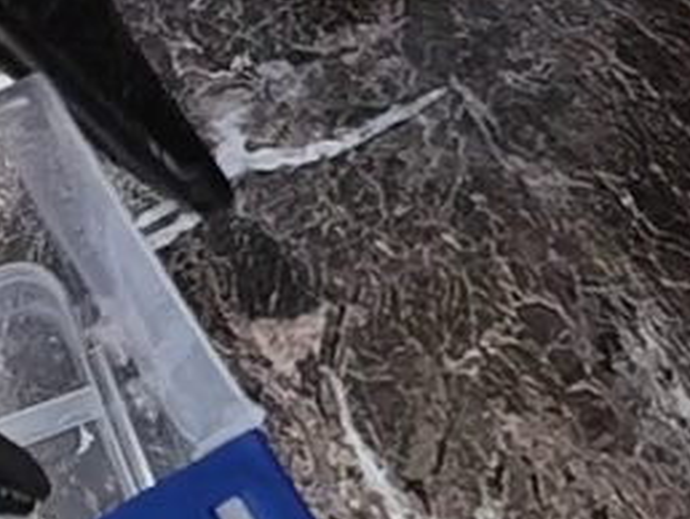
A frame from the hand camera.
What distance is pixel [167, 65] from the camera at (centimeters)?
19.9
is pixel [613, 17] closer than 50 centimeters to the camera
yes
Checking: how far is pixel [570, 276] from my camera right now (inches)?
6.8
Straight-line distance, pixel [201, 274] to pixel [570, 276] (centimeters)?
7.2
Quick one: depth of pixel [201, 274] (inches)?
7.1
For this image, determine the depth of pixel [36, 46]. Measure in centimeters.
9.5
